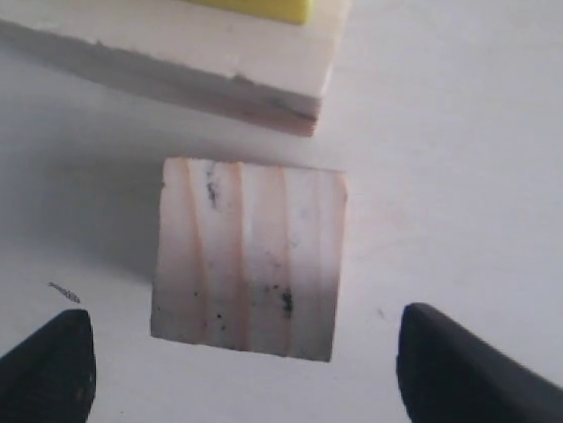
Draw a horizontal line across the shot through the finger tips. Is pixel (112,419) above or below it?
below
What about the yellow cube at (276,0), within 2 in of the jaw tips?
no
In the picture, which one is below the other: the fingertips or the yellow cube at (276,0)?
the fingertips
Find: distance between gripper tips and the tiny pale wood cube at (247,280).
2 cm
